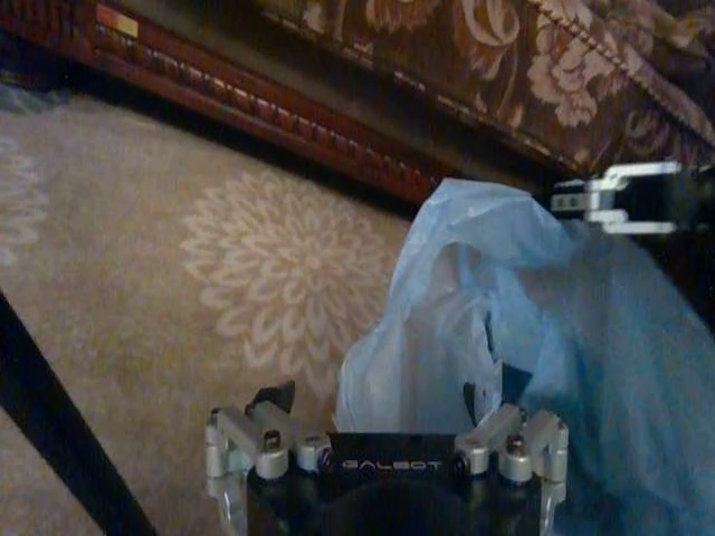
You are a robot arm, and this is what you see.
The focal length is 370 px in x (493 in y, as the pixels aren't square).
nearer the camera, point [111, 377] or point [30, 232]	point [111, 377]
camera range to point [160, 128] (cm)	71.8
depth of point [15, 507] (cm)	30.3
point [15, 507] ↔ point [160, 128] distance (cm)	56.2
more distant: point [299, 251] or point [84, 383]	point [299, 251]
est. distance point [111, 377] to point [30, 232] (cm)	20.2
